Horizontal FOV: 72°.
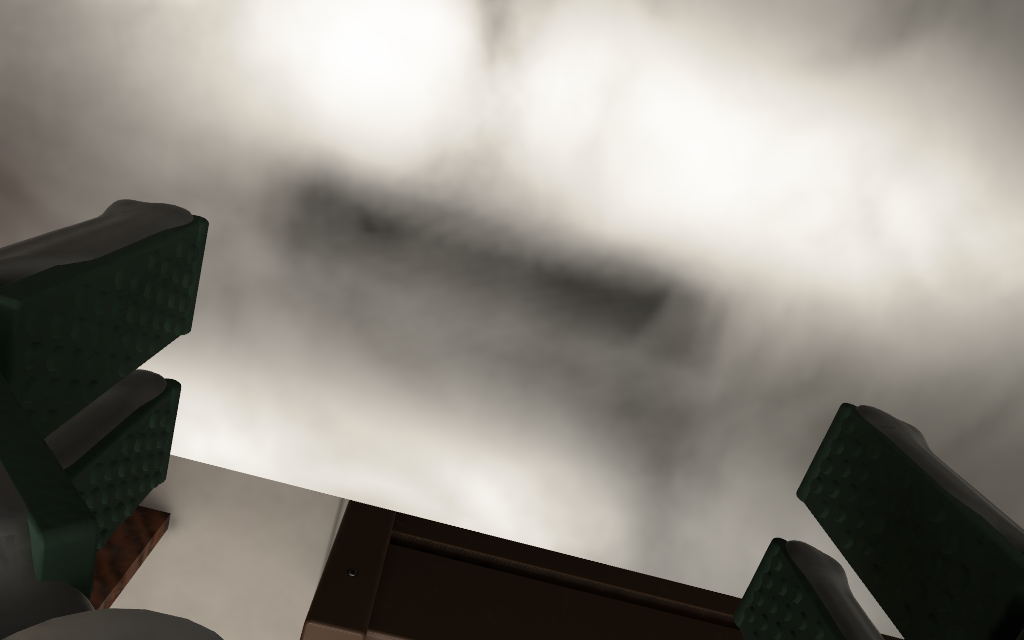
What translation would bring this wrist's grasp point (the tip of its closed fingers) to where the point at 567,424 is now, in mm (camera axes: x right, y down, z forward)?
(17, 7, 61)

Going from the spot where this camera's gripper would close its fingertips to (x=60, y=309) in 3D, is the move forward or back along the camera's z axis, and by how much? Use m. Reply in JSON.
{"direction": "back", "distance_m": 0.050}

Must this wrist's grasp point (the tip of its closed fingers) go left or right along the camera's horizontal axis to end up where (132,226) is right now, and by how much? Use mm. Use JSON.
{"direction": "left", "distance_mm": 50}

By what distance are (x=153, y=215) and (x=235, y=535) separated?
1.377 metres

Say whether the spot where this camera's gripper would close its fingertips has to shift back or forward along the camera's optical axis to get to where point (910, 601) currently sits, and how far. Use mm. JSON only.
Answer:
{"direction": "back", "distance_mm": 29}

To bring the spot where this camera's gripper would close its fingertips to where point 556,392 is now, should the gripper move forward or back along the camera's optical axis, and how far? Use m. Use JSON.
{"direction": "forward", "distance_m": 0.058}

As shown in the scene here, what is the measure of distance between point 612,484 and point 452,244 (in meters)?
0.080

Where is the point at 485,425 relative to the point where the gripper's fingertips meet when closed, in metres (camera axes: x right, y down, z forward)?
(-0.005, 0.007, 0.061)

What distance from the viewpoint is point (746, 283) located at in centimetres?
17.6

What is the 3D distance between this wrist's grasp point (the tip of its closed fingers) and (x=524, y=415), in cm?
6.0

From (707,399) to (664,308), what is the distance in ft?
0.095

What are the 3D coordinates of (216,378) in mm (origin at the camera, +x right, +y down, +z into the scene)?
(-77, 15, 183)

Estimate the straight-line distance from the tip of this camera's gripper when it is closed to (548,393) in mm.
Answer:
59

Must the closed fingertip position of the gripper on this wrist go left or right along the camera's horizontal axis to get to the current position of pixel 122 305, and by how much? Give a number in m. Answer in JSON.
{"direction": "left", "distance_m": 0.048}

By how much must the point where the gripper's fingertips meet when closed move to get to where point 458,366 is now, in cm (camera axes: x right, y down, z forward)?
(-1.2, -0.9, 5.5)

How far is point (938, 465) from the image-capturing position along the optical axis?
10.6 centimetres

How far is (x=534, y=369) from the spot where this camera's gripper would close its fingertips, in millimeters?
57

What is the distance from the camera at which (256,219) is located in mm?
169

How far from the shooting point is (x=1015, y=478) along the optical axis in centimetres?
19.5

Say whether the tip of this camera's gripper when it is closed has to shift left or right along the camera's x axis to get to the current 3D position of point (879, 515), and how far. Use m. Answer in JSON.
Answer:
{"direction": "right", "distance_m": 0.059}
